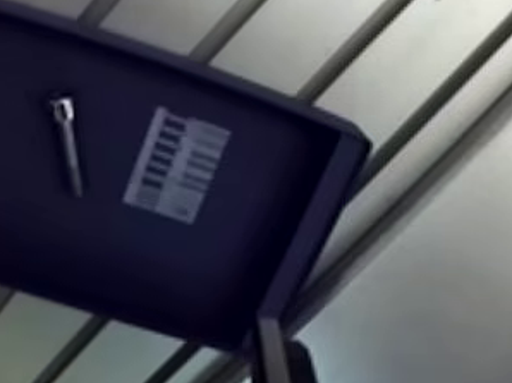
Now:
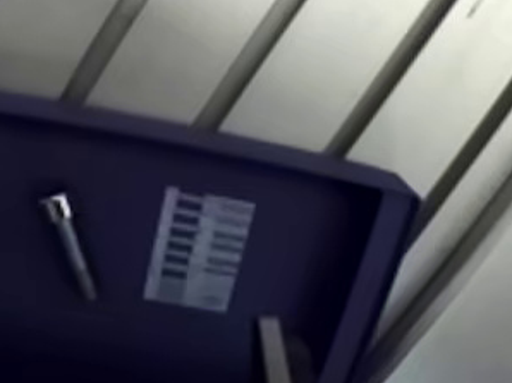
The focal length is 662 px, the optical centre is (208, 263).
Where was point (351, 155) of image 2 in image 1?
[319, 102]
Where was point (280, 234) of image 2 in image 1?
[248, 161]
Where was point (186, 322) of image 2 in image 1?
[156, 227]
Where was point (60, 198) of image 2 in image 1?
[66, 102]
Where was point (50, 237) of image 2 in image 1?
[51, 135]
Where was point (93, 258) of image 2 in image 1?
[85, 160]
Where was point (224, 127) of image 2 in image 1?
[213, 63]
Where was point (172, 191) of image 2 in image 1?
[162, 110]
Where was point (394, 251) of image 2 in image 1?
[342, 191]
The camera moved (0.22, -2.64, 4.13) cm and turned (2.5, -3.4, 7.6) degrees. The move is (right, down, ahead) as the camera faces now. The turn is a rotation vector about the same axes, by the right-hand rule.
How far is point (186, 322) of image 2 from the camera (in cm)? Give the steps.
In image 1: (156, 227)
Lens distortion: small
Without the rotation = (156, 227) rotated by (-2.5, 3.4, -7.6) degrees = (193, 260)
Parallax in y = 260 − 322 = -62 px
Pixels from centre = 260 − 263 = -3 px
Depth = (focal length × move down − pixels from centre × move ahead) / parallax = (662 × (-2.64) − (-3) × 4.13) / (-62) = (-1747.68 − (-12.39)) / (-62) = -1735.29 / (-62) = 28.0 cm
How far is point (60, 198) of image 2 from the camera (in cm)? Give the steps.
In image 1: (66, 102)
Lens distortion: too large to triangulate
Depth ≈ 24.3 cm
